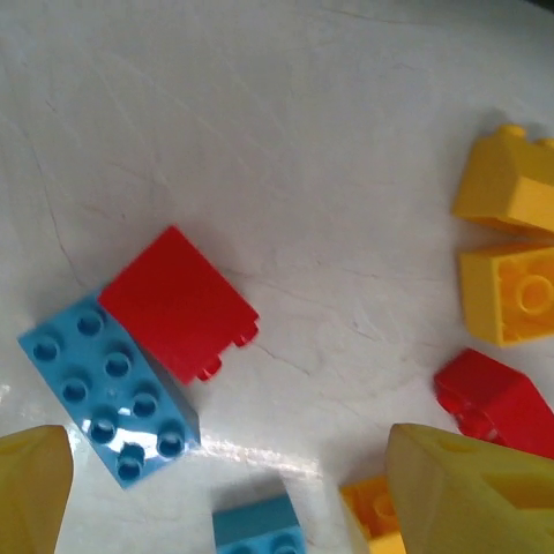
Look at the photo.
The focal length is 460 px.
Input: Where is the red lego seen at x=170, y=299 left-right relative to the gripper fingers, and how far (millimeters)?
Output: 17 mm to the left.
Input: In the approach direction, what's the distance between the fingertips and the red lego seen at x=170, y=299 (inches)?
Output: 2.0 in.
